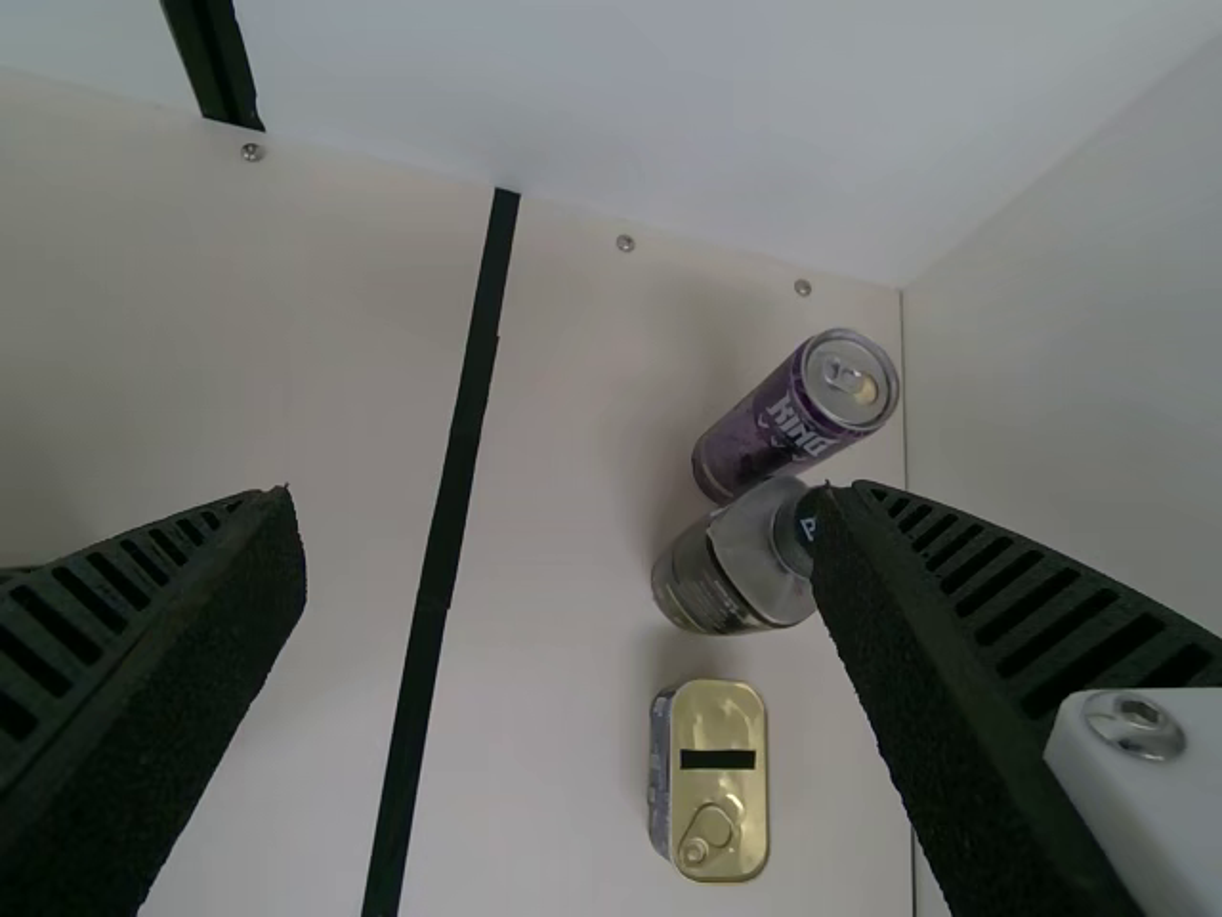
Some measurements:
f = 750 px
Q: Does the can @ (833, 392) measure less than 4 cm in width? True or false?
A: False.
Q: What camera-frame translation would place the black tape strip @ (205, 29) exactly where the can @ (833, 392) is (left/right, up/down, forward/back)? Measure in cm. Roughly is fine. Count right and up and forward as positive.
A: [34, -21, -6]
